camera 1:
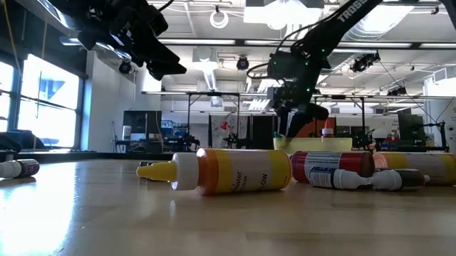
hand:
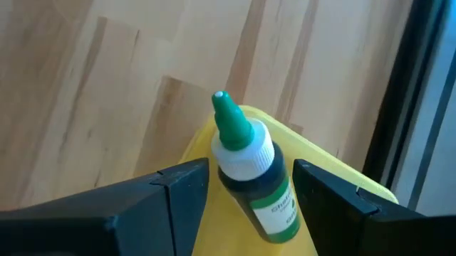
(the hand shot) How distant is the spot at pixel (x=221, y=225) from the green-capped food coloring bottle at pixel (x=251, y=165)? roughly 97 millimetres
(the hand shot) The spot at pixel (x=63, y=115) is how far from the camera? roughly 141 millimetres
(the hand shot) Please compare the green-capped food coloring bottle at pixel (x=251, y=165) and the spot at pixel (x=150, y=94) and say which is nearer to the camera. the green-capped food coloring bottle at pixel (x=251, y=165)
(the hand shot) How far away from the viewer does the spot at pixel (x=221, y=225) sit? roughly 172 millimetres
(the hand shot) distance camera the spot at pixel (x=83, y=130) roughly 145 millimetres
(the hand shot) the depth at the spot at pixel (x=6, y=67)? roughly 132 millimetres
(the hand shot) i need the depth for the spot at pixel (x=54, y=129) roughly 140 millimetres
